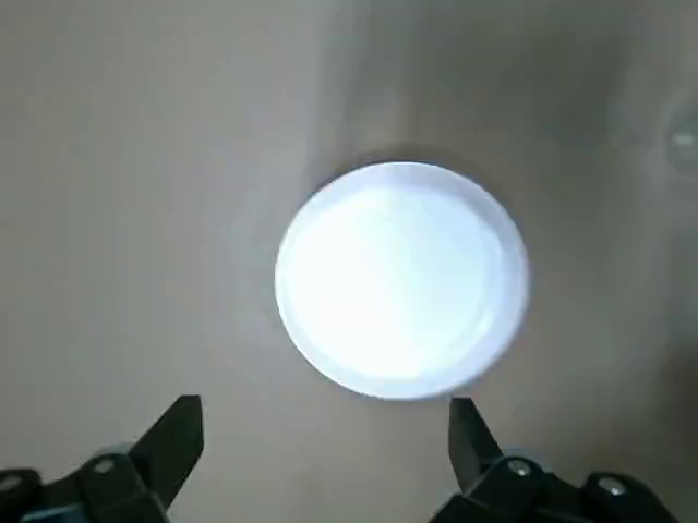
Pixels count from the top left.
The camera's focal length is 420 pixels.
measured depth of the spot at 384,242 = 323 millimetres.
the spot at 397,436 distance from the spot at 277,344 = 134 millimetres.
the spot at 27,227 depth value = 336 millimetres.
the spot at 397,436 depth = 373 millimetres.
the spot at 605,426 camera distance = 358 millimetres.
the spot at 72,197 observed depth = 328 millimetres.
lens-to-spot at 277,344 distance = 355 millimetres.
